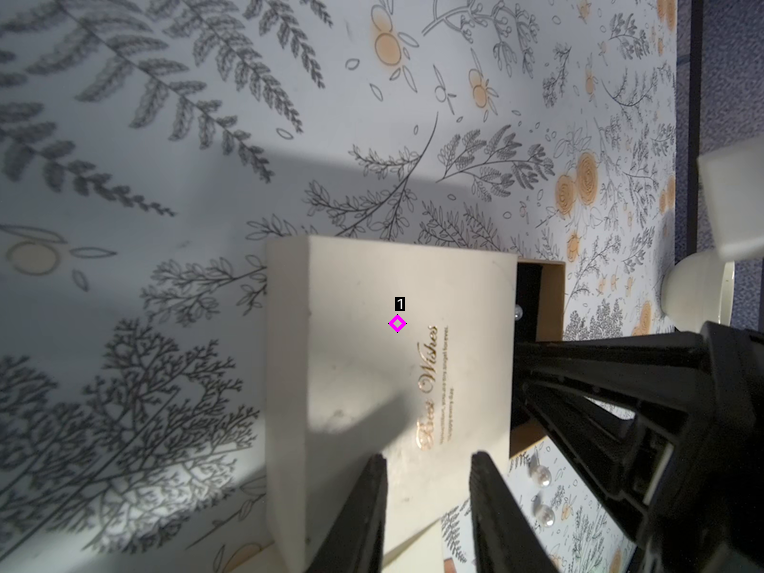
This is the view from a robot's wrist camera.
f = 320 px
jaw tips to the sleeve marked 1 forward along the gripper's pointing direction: 1.9 cm.
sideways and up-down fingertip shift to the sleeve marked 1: Left: 0.7 cm / up: 3.4 cm.
